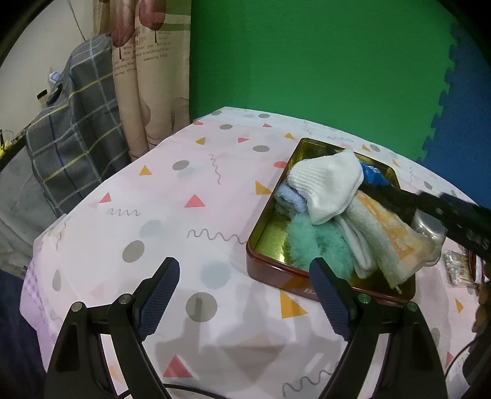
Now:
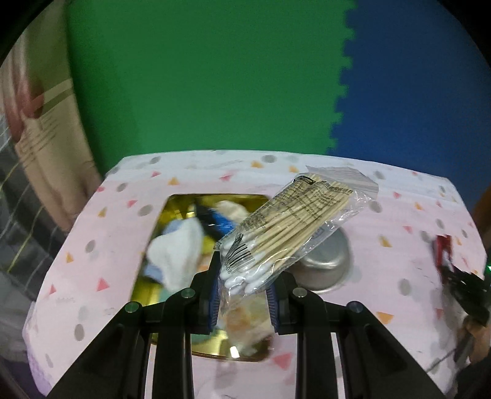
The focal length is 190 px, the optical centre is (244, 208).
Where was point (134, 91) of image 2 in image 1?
[258, 47]
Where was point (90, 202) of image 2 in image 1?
[184, 130]
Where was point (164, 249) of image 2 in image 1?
[323, 168]
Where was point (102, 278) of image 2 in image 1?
[195, 196]
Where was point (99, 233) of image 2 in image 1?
[196, 156]
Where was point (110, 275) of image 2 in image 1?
[206, 195]
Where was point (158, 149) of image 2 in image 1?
[267, 109]
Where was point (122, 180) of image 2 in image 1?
[226, 122]
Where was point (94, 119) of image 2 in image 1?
[202, 63]
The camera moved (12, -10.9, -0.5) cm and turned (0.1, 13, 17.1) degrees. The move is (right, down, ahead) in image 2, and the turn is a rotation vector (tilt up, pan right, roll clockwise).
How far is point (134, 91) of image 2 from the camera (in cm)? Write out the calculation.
Match in image 1: (258, 47)
Lens distortion: too large to triangulate
Depth ≈ 37.7 cm
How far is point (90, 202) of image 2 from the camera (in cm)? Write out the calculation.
Match in image 1: (184, 130)
Lens distortion: too large to triangulate
Depth ≈ 37.9 cm
